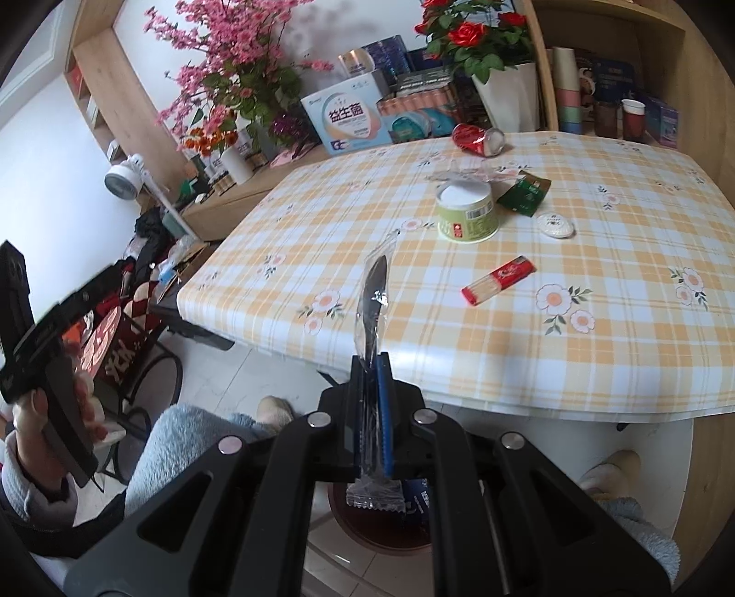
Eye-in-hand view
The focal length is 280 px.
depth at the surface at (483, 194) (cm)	30
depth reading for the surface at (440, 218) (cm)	35
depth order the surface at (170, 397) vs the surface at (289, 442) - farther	surface at (170, 397)
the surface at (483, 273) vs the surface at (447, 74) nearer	surface at (483, 273)
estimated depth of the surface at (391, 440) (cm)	7
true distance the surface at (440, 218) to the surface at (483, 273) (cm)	10
